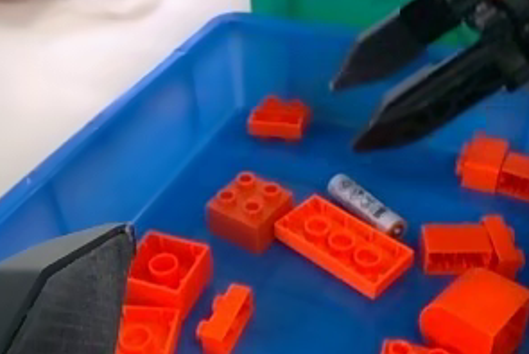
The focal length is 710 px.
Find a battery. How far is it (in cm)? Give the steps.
Position in the image: (343, 191)
Endpoints: (330, 180), (402, 234)
Size in the image = √((402 − 330)² + (234 − 180)²) = 90 px
Actual size ≈ 4.4 cm
Distance = focal length × actual size ÷ size in the image = 710 × 4.4 ÷ 90 = 34.7 cm
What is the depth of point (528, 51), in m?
0.297
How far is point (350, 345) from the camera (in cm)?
28.2
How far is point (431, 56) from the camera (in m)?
0.377
